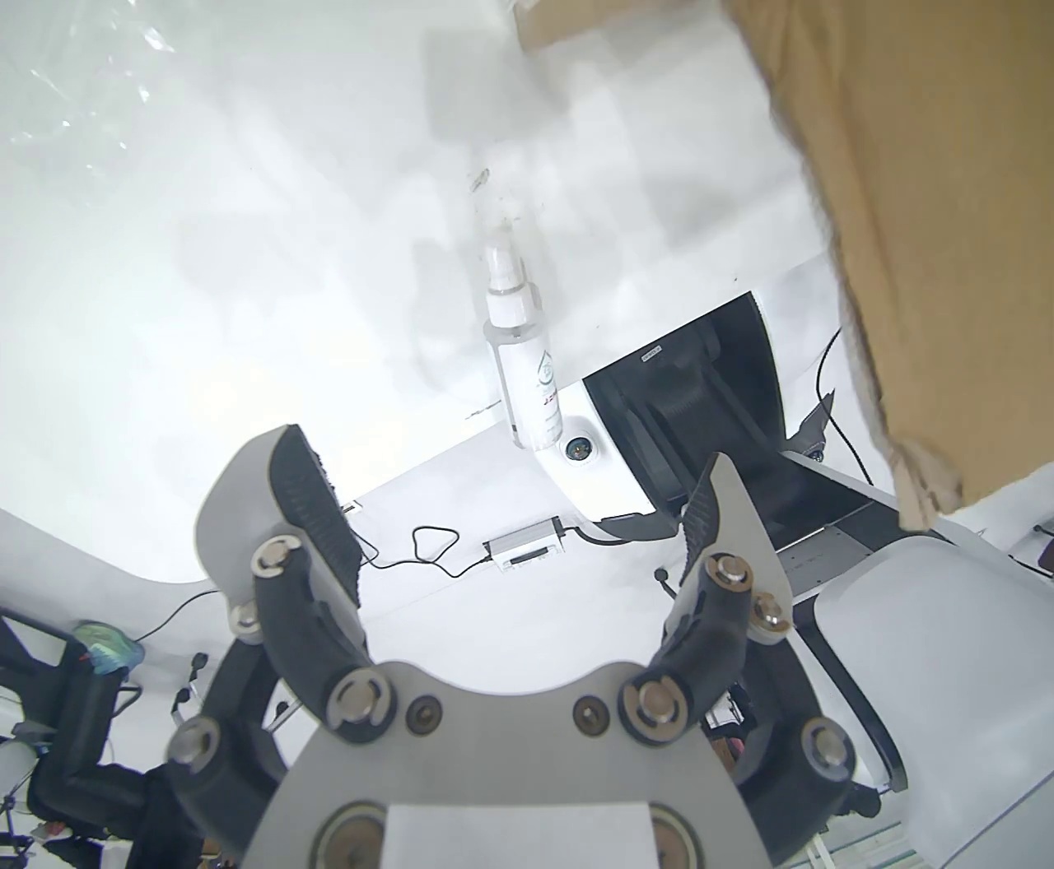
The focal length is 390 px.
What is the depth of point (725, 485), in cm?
10.5
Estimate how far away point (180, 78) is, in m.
0.154
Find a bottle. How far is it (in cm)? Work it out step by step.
Location: (514, 330)
Opposite edges: (496, 235), (538, 450)
Apparent size = sqrt((538 - 496)^2 + (450 - 235)^2) = 219 px
True size: about 14.0 cm
Distance from the camera = focal length * true size / apparent size = 390 * 14.0 / 219 = 24.9 cm
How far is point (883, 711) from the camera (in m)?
0.288
